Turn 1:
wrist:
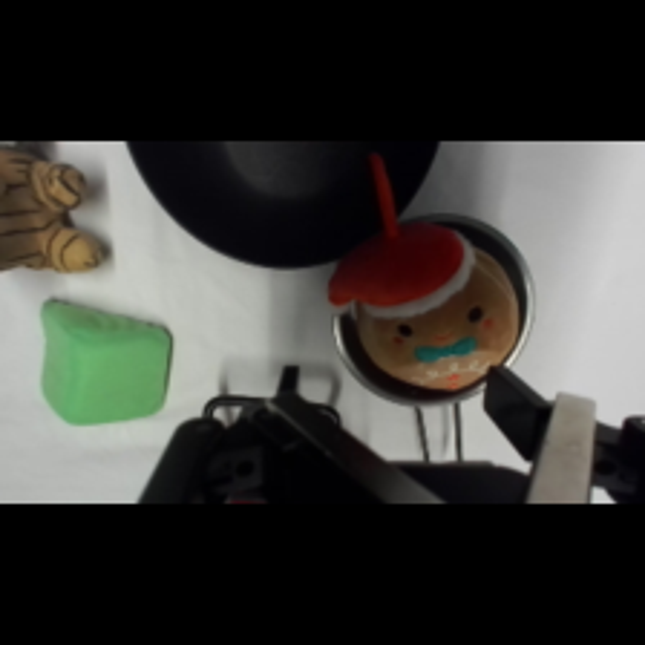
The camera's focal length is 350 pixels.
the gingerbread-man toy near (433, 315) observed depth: 17 cm
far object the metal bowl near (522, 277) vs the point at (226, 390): the point at (226, 390)
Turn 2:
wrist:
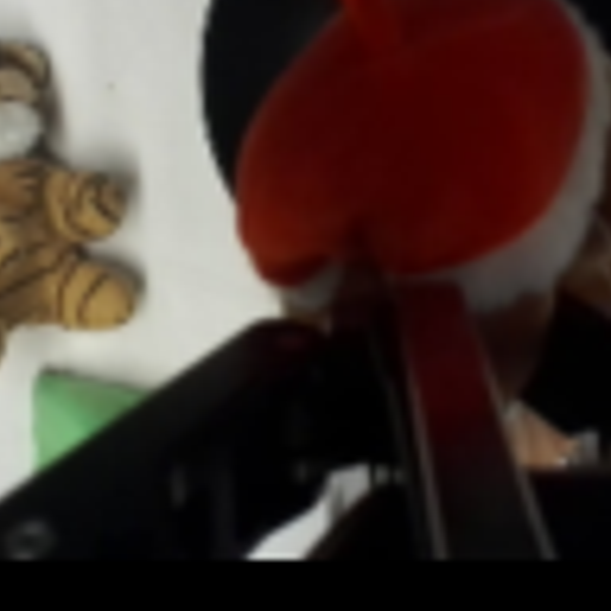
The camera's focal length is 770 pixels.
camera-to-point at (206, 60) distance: 25 cm
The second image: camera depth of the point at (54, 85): 32 cm
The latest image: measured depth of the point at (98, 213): 30 cm
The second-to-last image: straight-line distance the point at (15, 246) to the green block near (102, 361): 9 cm
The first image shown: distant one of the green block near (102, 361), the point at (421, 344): the green block near (102, 361)
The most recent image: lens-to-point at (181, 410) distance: 10 cm
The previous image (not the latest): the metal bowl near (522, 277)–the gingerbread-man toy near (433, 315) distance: 9 cm
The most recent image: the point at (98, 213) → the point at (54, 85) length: 7 cm
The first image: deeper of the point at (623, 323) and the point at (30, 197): the point at (623, 323)
